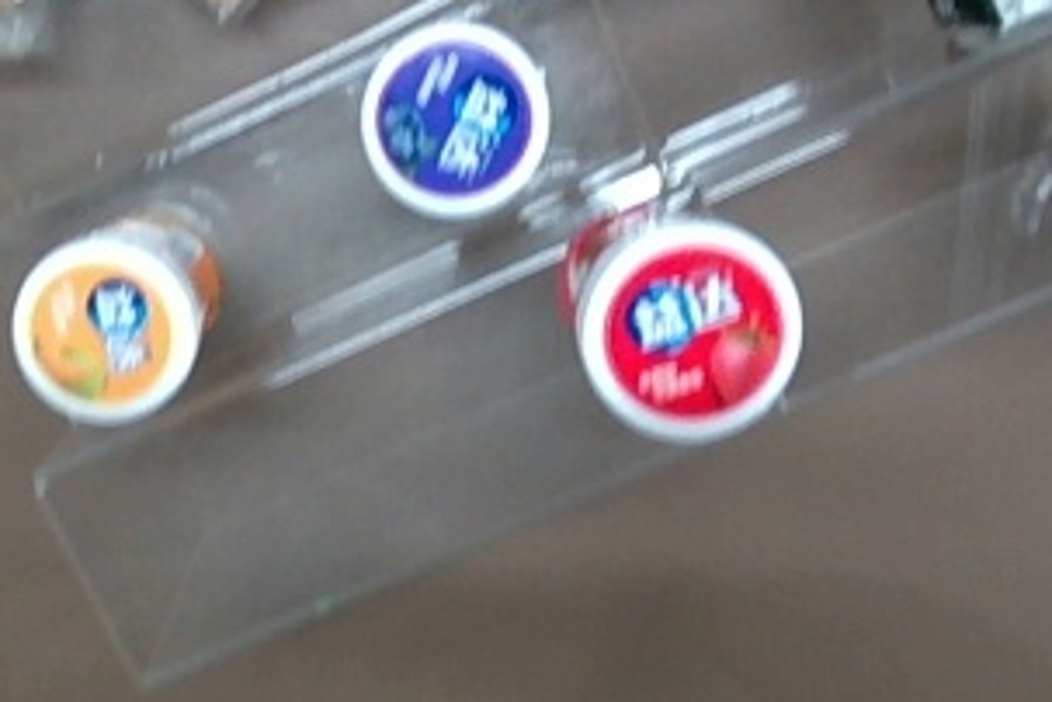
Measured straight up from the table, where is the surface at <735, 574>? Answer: 0.000 m
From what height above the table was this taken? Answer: 0.562 m
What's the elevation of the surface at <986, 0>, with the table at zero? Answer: 0.141 m
